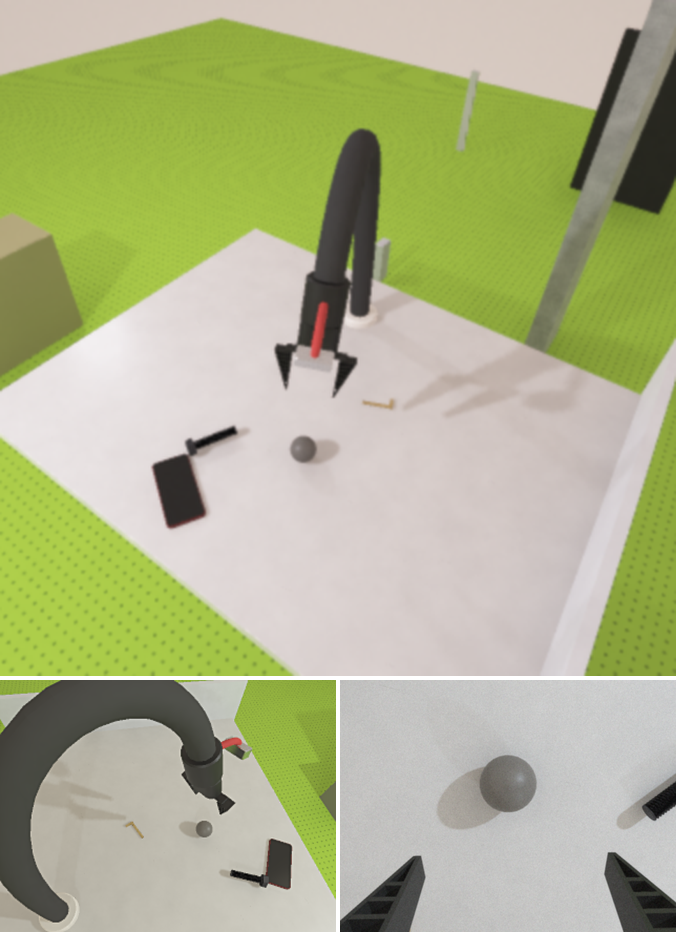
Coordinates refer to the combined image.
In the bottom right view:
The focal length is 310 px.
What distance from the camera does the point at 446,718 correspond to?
0.936 feet

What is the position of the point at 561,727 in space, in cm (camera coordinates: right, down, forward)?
(5.1, -7.5, 29.5)

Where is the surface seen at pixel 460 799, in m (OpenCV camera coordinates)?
(-0.046, -0.006, 0.302)

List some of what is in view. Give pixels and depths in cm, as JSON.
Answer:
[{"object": "ball", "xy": [508, 783], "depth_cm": 25.1}]

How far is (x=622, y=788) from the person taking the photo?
1.026ft

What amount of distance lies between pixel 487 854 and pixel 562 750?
129 mm

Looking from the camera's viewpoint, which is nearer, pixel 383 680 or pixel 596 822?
pixel 383 680

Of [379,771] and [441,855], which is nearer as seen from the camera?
[379,771]

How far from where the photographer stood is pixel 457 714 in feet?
0.936

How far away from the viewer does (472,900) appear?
326mm

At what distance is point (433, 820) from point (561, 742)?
0.146 m

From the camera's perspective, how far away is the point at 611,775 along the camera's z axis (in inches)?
12.17

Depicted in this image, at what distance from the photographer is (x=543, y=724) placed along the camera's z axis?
11.54 inches

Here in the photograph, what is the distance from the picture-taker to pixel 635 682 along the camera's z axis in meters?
0.292

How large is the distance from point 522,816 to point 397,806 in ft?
0.398

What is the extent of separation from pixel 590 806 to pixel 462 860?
141 millimetres

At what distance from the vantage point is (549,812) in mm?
312
